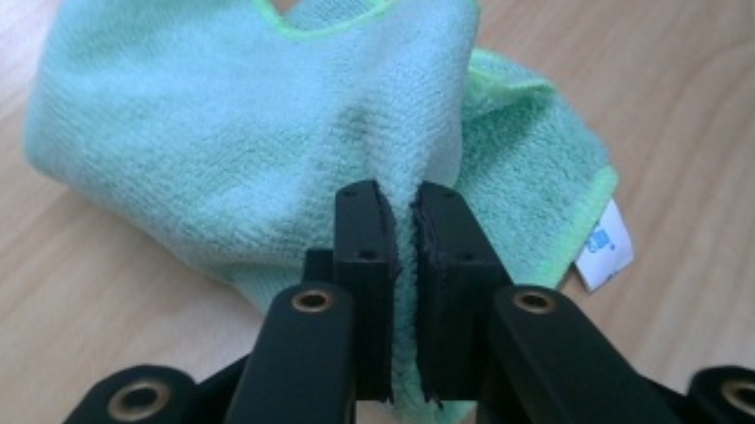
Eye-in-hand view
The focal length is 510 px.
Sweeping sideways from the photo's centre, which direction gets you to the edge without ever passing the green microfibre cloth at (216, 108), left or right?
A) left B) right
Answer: B
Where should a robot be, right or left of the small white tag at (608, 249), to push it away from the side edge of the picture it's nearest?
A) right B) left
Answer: A
